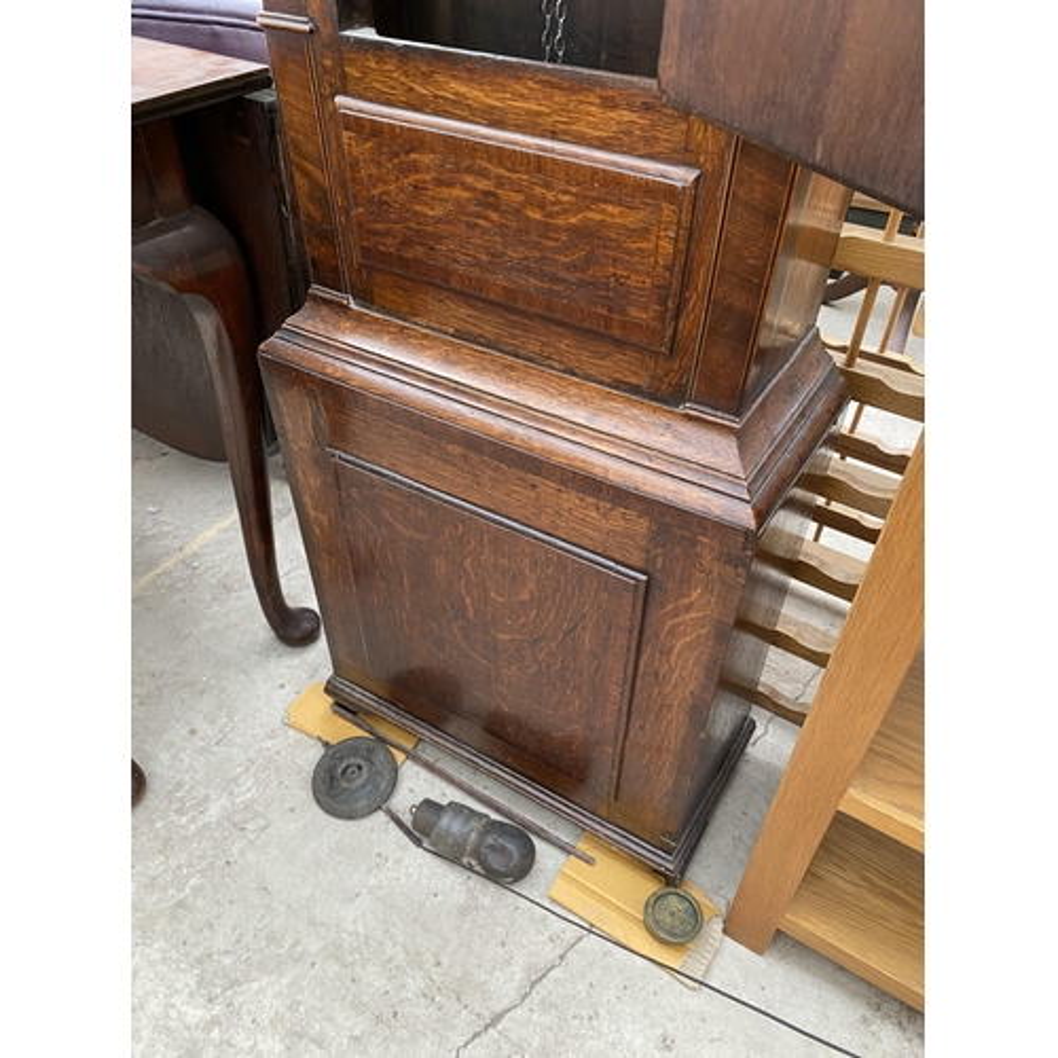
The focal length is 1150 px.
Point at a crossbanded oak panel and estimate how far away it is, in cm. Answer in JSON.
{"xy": [521, 221], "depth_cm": 104.4}
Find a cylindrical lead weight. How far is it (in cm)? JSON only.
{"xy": [475, 841], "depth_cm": 144.7}
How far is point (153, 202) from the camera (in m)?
1.334
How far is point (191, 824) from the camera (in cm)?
152.5
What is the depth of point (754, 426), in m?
1.076
